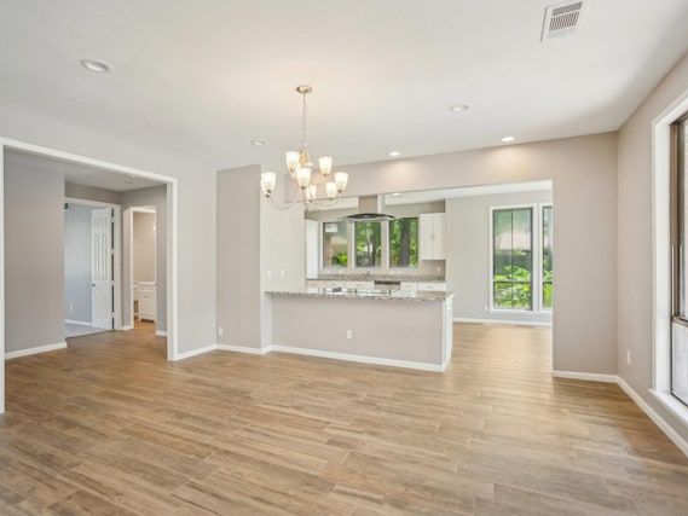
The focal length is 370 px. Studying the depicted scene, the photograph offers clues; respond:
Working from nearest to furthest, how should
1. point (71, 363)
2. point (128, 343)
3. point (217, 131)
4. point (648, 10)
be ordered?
point (648, 10)
point (217, 131)
point (71, 363)
point (128, 343)

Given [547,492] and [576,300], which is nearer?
[547,492]

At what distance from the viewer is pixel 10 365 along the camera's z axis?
4.65 meters

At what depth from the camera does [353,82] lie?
2944mm

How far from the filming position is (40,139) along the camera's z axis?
11.4 ft

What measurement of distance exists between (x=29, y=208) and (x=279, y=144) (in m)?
4.18

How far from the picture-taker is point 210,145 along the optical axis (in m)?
4.49

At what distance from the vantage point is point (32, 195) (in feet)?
17.8

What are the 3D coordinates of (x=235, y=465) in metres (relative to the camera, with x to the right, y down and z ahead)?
(-0.73, 1.39, 2.43)

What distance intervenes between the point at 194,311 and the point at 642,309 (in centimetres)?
526

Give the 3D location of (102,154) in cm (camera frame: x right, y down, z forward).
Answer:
(-274, -118, 403)

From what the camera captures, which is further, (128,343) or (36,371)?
(128,343)

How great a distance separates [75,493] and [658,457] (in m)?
3.79

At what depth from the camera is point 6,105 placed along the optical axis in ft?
10.5

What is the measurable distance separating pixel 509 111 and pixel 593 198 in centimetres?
159

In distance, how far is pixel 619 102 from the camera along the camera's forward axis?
343cm

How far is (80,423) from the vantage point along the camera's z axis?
301cm

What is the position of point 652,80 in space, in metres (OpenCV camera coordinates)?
(2.44, -1.41, 3.04)

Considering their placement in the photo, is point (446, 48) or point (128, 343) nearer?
point (446, 48)

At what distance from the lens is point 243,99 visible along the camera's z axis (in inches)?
126

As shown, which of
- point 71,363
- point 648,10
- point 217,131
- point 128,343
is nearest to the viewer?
point 648,10

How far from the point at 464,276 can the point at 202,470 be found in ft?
23.2

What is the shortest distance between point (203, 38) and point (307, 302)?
3716mm
